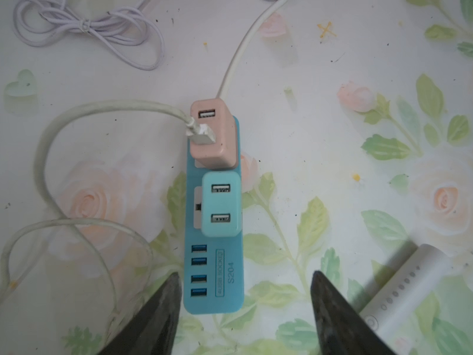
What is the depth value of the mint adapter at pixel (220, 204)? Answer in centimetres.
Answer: 13.0 centimetres or so.
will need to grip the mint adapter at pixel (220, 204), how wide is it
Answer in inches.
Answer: Best guess: 1.0 inches.
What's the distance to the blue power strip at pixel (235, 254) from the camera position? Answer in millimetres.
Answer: 166 millimetres.
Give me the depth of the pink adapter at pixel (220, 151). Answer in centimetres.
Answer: I'd say 13.5 centimetres.
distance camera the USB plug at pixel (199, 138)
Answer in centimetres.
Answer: Approximately 12.5 centimetres.
